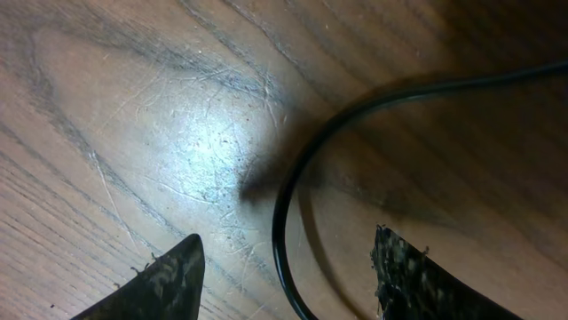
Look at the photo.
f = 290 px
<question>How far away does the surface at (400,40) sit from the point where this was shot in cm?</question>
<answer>9.1</answer>
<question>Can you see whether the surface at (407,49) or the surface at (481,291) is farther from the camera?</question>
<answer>surface at (481,291)</answer>
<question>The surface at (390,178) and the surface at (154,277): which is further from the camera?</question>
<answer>surface at (390,178)</answer>
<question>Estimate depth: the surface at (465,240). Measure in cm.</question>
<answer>10.8</answer>
